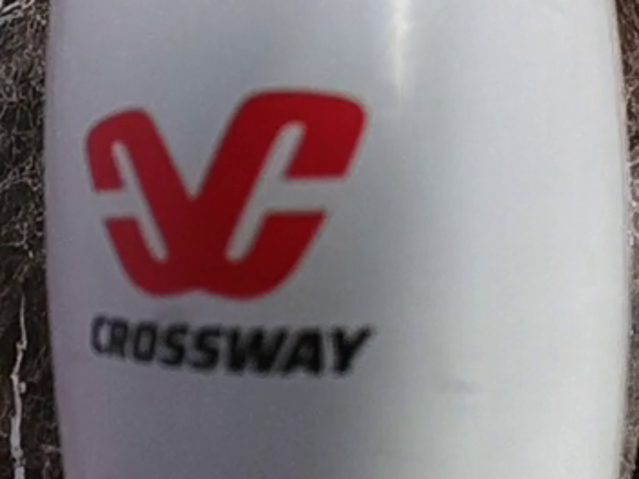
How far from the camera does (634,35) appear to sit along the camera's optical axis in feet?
0.78

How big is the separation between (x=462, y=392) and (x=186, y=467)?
0.02 m

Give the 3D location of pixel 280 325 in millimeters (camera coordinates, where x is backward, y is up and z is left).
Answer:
(-45, -6, 3)

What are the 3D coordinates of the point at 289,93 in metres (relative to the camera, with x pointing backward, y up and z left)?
(-0.045, 0.011, 0.002)

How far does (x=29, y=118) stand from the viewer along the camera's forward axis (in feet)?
0.86

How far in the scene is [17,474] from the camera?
0.701ft

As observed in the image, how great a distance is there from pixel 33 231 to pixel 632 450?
9.74 inches

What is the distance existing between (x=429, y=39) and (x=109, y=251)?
1.20 inches

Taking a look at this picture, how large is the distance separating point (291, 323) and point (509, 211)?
0.74 inches

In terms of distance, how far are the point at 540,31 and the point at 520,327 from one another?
25 millimetres

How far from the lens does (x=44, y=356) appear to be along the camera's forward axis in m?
0.23

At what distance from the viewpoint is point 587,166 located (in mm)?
51

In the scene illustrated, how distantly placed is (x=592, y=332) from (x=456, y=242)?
0.056 ft

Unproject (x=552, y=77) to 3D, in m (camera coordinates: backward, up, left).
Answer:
(-0.049, 0.014, -0.020)

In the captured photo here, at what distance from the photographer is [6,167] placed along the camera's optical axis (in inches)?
10.10

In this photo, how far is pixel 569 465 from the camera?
0.05m

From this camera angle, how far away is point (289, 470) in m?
0.04

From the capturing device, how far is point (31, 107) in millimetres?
265
